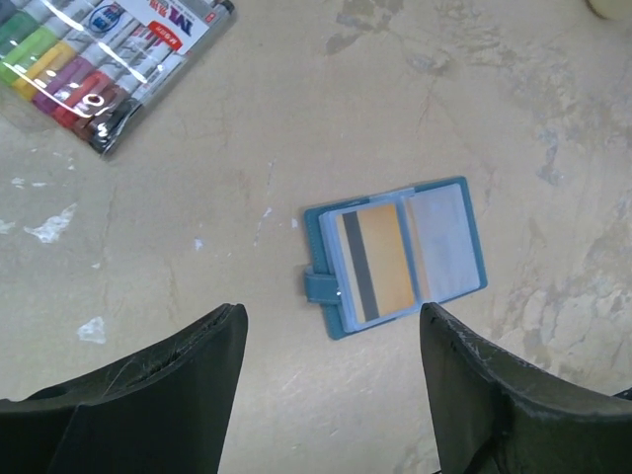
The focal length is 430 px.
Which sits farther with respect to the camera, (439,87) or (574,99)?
(574,99)

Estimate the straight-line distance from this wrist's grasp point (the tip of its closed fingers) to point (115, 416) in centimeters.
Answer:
8.8

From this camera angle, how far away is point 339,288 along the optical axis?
319mm

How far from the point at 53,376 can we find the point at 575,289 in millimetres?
452

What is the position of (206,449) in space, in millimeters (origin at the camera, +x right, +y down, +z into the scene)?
(-27, 54, 109)

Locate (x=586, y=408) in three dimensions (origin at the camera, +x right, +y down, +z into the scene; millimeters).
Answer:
(39, 25, 58)

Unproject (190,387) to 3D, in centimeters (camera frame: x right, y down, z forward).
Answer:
(-2.8, 3.4, 9.7)

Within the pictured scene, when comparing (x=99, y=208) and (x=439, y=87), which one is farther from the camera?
(x=439, y=87)

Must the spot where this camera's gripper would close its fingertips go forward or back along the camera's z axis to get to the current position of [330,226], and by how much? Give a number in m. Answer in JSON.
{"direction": "forward", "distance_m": 0.171}

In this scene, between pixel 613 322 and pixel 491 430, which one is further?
pixel 613 322

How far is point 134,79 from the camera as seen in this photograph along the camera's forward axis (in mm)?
285

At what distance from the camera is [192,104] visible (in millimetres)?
307

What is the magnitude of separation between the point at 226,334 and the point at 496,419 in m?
0.078

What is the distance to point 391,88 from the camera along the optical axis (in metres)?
0.356

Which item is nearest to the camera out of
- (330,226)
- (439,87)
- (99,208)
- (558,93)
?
(99,208)

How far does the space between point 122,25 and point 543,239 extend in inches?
15.54

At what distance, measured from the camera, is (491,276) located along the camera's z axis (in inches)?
14.99

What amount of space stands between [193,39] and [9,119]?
0.122 metres

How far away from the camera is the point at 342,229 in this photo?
1.057 ft

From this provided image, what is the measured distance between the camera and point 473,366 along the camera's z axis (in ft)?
0.279

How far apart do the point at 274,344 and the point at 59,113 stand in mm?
204

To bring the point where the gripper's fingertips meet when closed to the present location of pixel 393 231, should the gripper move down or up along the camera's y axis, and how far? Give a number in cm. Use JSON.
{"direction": "up", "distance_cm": 3.1}

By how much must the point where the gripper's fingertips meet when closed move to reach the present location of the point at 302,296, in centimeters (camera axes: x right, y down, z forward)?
(-1.5, 1.9, 17.8)

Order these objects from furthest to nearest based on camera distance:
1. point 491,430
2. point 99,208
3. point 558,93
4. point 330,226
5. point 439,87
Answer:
point 558,93, point 439,87, point 330,226, point 99,208, point 491,430

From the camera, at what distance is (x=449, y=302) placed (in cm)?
36.6

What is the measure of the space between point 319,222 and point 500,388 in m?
0.255

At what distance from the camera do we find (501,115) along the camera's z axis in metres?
0.392
